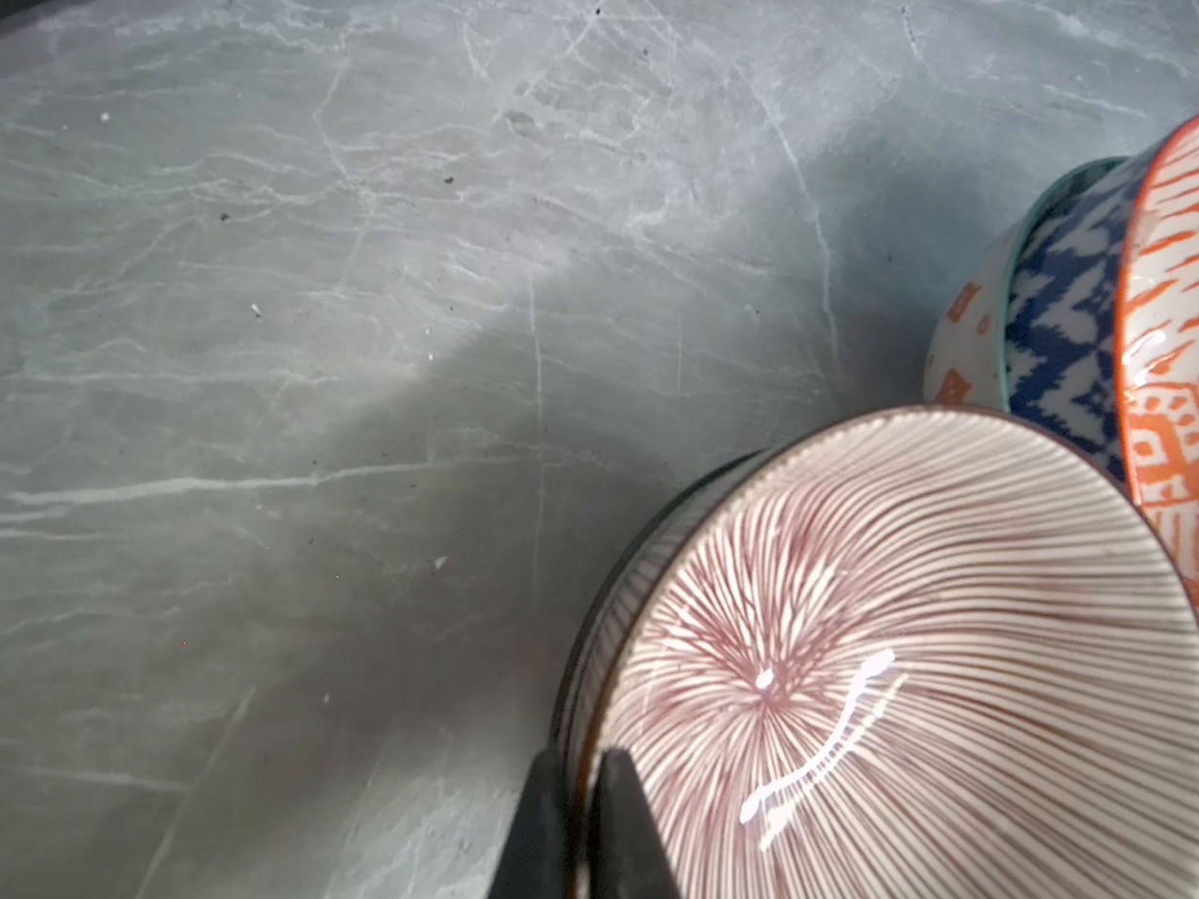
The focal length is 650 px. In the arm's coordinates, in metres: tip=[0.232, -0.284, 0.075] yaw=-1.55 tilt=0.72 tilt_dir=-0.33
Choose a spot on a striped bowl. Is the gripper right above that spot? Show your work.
Striped bowl: at (892, 671)
Spot straight below the gripper: (499, 699)
Gap right in the image ≈ 0.074 m
Gap up in the image ≈ 0.007 m
Image right, in the arm's axes = (cos(yaw), sin(yaw)) = (cos(-1.55), sin(-1.55)) = (0.021, -1.000)
Image up, in the arm's axes = (-sin(yaw), cos(yaw)) = (1.000, 0.021)
Move = gap right × image right + gap up × image up = 0.074 × (0.021, -1.000) + 0.007 × (1.000, 0.021) = (0.009, -0.074) m
New position = tip + move = (0.232, -0.284) + (0.009, -0.074) = (0.241, -0.358) m
Length of the move = √(0.009² + (-0.074)²) = 0.075 m
Lined up (within 0.02 m)? 0.075 ≥ 0.02, so no
